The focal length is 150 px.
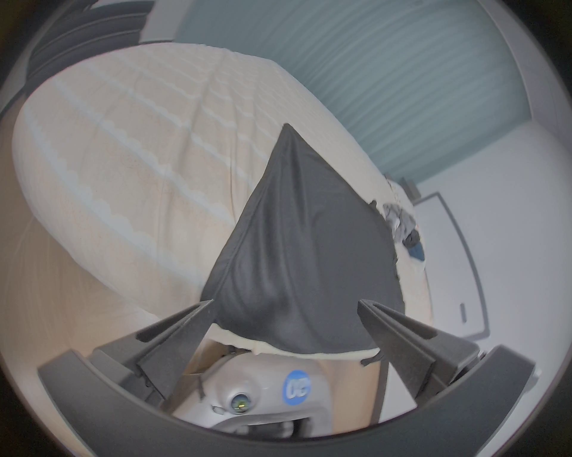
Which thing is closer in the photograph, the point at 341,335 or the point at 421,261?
the point at 341,335

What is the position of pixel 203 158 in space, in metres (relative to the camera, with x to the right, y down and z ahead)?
(-0.108, -0.092, 0.177)

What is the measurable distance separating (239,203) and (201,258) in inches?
3.24

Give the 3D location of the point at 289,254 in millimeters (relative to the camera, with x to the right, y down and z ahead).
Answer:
(5, 33, 200)

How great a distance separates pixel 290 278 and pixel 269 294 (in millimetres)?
35

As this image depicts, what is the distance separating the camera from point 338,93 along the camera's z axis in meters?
1.152

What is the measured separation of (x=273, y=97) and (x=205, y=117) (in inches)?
12.91

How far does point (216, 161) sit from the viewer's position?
188 mm

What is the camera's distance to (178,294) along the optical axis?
0.385 feet

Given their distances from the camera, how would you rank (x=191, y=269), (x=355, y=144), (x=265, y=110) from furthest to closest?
(x=355, y=144)
(x=265, y=110)
(x=191, y=269)

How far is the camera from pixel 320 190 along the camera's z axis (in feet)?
1.016

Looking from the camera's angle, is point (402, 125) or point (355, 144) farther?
point (402, 125)

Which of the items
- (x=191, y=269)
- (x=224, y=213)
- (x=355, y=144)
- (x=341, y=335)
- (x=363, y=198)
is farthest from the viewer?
(x=355, y=144)

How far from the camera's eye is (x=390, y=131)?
4.210 feet

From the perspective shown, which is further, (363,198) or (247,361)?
(363,198)

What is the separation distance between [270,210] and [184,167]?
0.122 metres

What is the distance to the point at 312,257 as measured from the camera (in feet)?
0.735

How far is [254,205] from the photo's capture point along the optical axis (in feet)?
0.646

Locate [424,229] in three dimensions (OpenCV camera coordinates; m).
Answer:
(1.423, 0.003, 1.258)

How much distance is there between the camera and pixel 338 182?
384 mm

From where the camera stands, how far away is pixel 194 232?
14.3 centimetres

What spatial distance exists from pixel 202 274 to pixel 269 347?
117mm

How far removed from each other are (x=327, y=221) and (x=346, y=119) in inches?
63.72
